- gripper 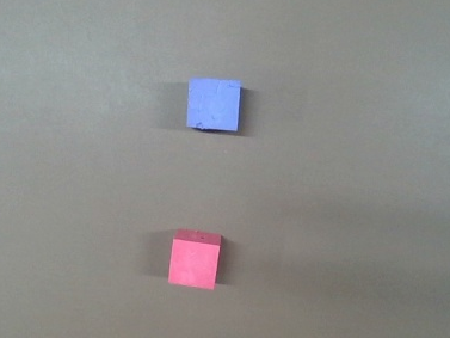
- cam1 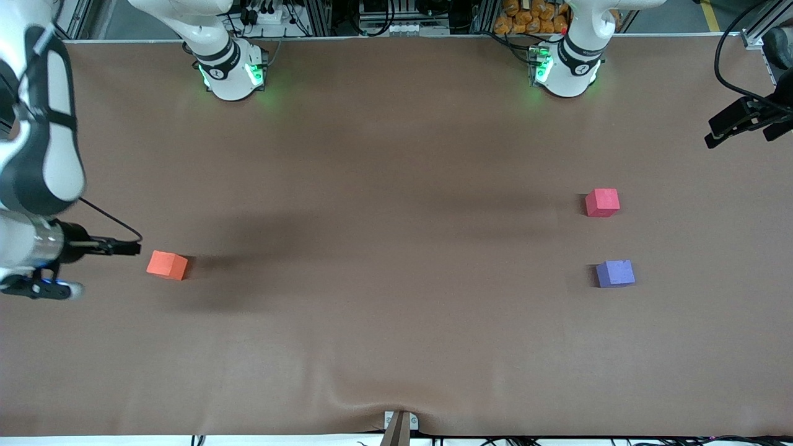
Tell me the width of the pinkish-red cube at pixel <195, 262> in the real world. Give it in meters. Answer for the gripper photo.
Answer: 0.059 m
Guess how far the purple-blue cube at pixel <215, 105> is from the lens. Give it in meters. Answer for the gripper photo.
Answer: 0.554 m
